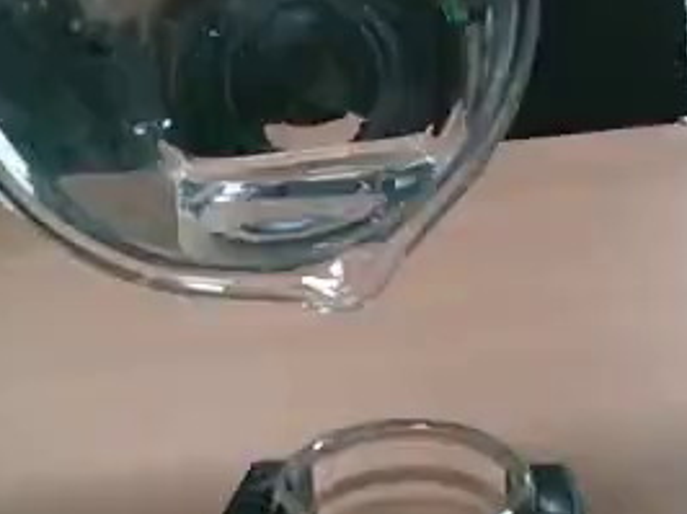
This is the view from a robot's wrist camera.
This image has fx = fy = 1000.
The distance from the camera to the little liquid located at (303, 200) is eight inches.
The image puts the conical flask located at (411, 502) at a depth of six inches.
Comparing how far point (473, 122) and point (510, 419) are from the camera, the nearer is point (473, 122).
The range from the camera to point (639, 448) is eighteen inches.
In this photo, of point (572, 414) and point (657, 104), the one closer to the camera is point (572, 414).
